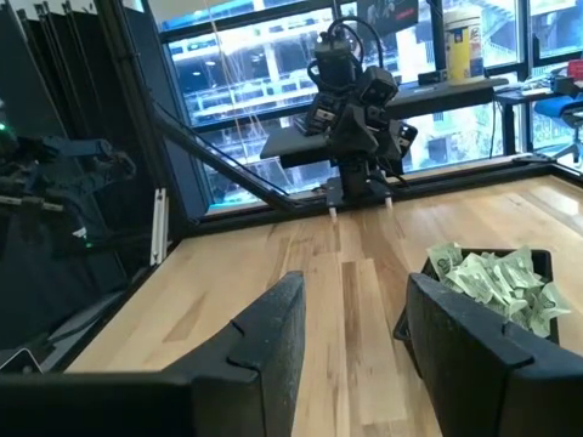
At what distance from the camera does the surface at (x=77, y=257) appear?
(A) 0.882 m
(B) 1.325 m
(A)
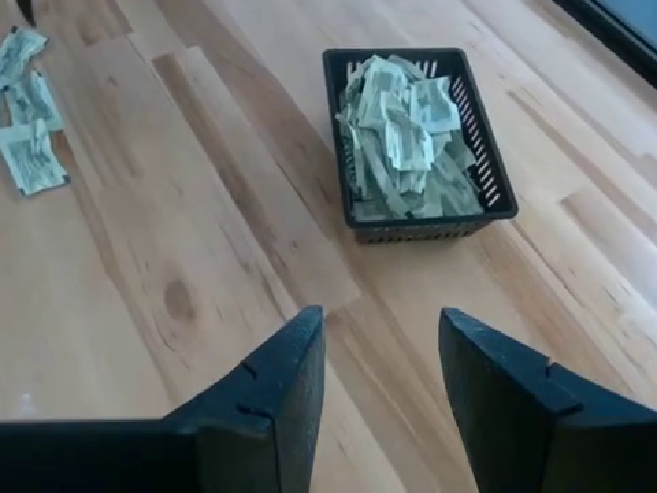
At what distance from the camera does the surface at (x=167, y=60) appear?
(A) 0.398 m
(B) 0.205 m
(A)
